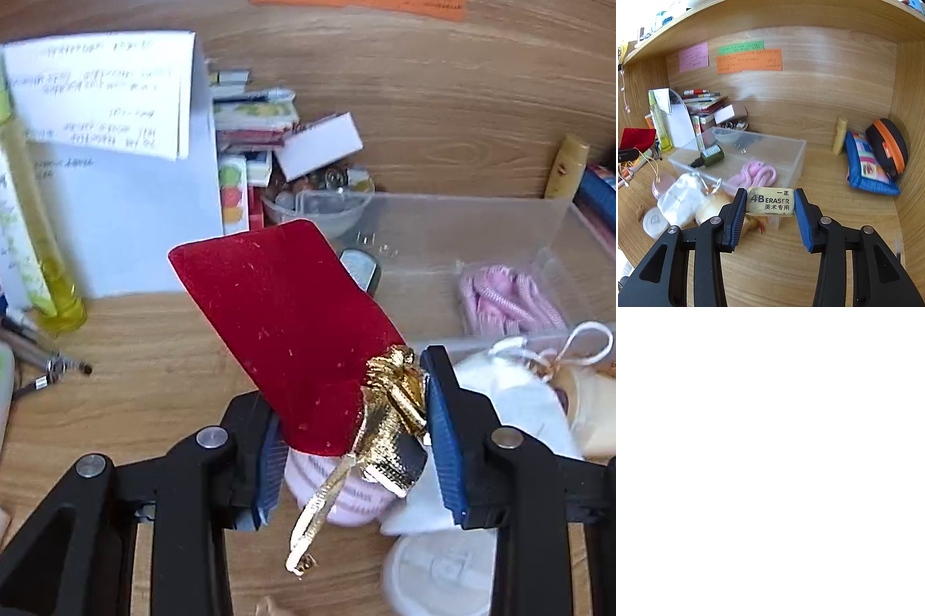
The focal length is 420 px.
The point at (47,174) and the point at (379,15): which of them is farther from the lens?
the point at (379,15)
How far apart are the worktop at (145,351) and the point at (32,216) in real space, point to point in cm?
13.0 cm
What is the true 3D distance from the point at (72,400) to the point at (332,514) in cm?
19.9 cm
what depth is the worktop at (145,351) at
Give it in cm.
29.8 cm
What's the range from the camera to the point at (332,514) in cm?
18.3 cm
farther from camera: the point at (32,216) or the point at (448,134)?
the point at (448,134)
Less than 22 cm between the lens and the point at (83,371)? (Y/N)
N
